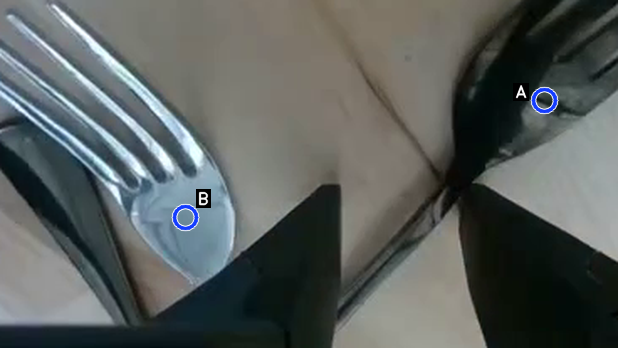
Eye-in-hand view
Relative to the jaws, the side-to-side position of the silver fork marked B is 4.6 cm to the left.
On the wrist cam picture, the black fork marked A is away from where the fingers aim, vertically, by 2.7 cm up.
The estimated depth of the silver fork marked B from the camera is 11.0 cm.
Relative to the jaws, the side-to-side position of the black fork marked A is 2.0 cm to the right.
